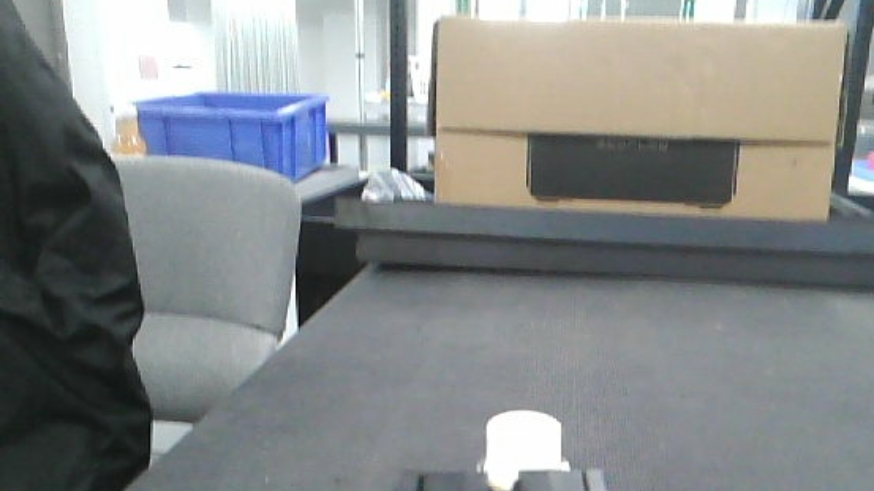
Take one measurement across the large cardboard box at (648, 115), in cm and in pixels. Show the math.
True span ≈ 53.1 cm
Edges: (438, 107), (838, 123)
Span in the image = √((838 − 438)² + (123 − 107)²) = 400 px
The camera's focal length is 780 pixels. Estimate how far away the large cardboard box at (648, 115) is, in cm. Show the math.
Distance from the camera = focal length × true span / span in the image = 780 × 53.1 / 400 = 103.5 cm
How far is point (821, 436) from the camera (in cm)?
53.9
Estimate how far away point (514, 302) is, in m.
0.84
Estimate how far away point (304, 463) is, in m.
0.48
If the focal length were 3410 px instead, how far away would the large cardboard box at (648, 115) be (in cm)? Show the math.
Distance from the camera = focal length × true span / span in the image = 3410 × 53.1 / 400 = 452.7 cm
